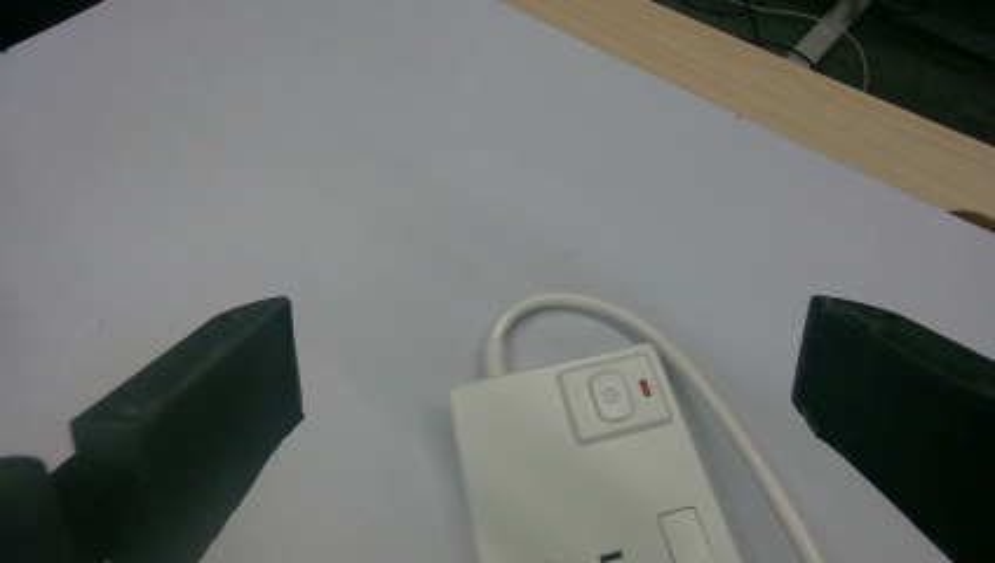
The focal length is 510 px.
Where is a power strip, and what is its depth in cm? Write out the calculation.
Position in the image: (585, 479)
Edges: (469, 494), (695, 452)
Size in the image = √((695 − 469)² + (494 − 452)²) = 230 px
Actual size ≈ 8.2 cm
Depth = focal length × actual size ÷ size in the image = 510 × 8.2 ÷ 230 = 18.2 cm
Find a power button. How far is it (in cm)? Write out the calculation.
Position in the image: (608, 392)
Edges: (602, 371), (618, 418)
Size in the image = √((618 − 602)² + (418 − 371)²) = 50 px
Actual size ≈ 1.8 cm
Depth = focal length × actual size ÷ size in the image = 510 × 1.8 ÷ 50 = 18.4 cm
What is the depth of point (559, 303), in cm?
23.2
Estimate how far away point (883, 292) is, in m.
0.240
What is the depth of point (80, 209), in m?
0.270
